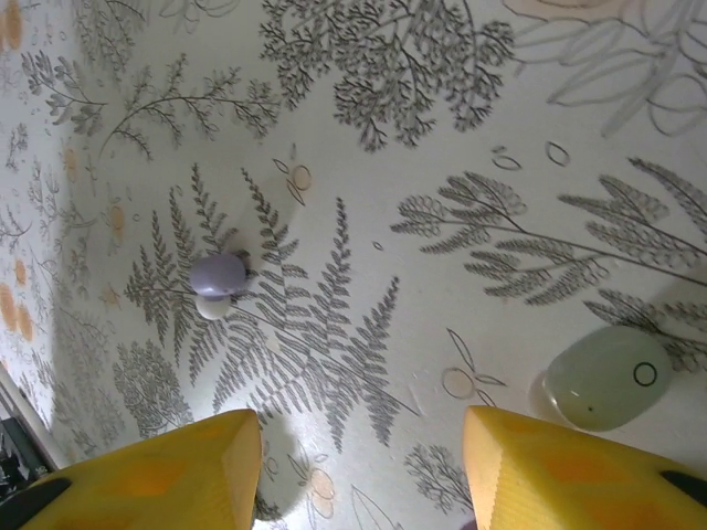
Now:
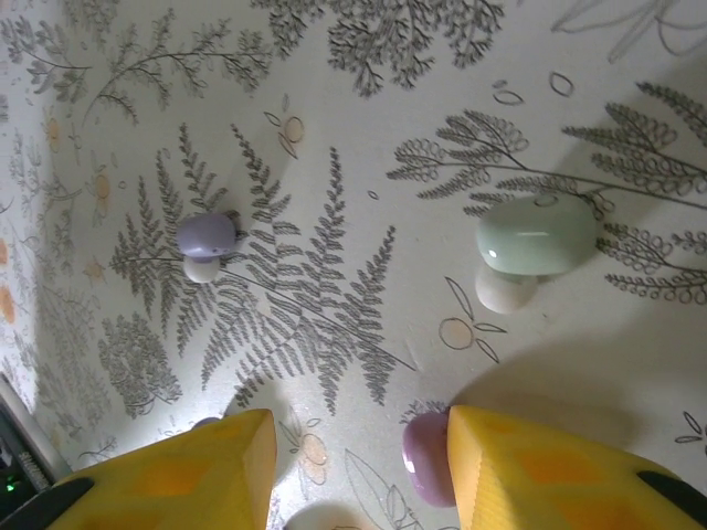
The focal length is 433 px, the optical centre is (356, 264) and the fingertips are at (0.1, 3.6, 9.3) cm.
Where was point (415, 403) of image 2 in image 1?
[419, 447]
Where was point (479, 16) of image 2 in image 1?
[479, 83]
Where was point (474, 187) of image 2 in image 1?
[474, 245]
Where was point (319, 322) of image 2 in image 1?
[326, 363]
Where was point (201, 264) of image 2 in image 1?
[212, 302]
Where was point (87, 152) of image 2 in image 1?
[103, 184]
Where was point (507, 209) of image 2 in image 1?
[506, 268]
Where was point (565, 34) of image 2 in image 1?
[560, 107]
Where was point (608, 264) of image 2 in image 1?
[602, 329]
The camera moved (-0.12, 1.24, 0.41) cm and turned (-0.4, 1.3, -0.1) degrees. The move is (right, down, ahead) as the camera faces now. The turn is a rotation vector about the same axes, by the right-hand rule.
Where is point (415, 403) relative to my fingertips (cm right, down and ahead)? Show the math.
Match in image 1: (419, 447)
Lens distortion: small
Corrected for the turn = (419, 447) rotated by (0.4, -1.3, 0.1) degrees = (409, 443)
Parallax in y = 443 − 403 = 40 px
Pixels from centre = 443 − 264 = 179 px
Depth = (focal length × move down − pixels from centre × move ahead) ÷ parallax = (433 × 1.24 − 179 × 0.41) ÷ 40 = (536.92 − 73.39) ÷ 40 = 463.53 ÷ 40 = 11.6 cm
Right of the camera = (x − centre x) × depth ÷ focal length = (415 − 356) × 11.6 ÷ 433 = 1.6 cm
Down from the camera = (y − centre y) × depth ÷ focal length = (403 − 264) × 11.6 ÷ 433 = 3.7 cm
Offset = (right, down, depth) − fingertips = (1.6, 3.7, 11.6) − (0.1, 3.6, 9.3) = (1.5, 0.1, 2.3) cm
Would closing now pinch that exact spot? no
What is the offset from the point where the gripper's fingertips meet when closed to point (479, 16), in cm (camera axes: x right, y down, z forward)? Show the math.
Match in image 1: (479, 83)
Lens distortion: small
Corrected for the turn = (479, 83) rotated by (0.4, -1.3, 0.1) degrees = (469, 81)
Parallax in y = 81 − 16 = 65 px
Pixels from centre = 81 − 264 = -183 px
Depth = (focal length × move down − pixels from centre × move ahead) ÷ parallax = (433 × 1.24 − (-183) × 0.41) ÷ 65 = (536.92 − (-75.03)) ÷ 65 = 611.95 ÷ 65 = 9.4 cm
Right of the camera = (x − centre x) × depth ÷ focal length = (479 − 356) × 9.4 ÷ 433 = 2.7 cm
Down from the camera = (y − centre y) × depth ÷ focal length = (16 − 264) × 9.4 ÷ 433 = -5.4 cm
Offset = (right, down, depth) − fingertips = (2.7, -5.4, 9.4) − (0.1, 3.6, 9.3) = (2.6, -9.0, 0.1) cm
Would closing now pinch that exact spot? no
